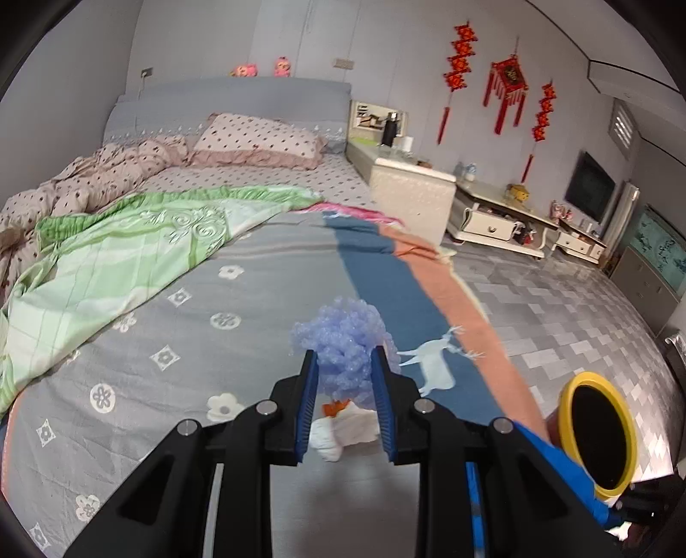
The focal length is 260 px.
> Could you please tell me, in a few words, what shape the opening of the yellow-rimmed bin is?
Round, like an oval
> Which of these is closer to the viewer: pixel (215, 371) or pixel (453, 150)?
pixel (215, 371)
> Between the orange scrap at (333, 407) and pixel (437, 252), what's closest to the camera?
orange scrap at (333, 407)
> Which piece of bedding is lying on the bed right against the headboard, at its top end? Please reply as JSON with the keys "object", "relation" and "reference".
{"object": "spotted pillow", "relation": "on", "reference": "bed"}
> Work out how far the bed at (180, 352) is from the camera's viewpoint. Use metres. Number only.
0.310
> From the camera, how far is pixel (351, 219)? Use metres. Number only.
0.661
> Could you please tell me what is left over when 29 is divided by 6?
When 29 is divided by 6, the remainder is 5.
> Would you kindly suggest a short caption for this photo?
Gripper over a bed in a tidy grey bedroom
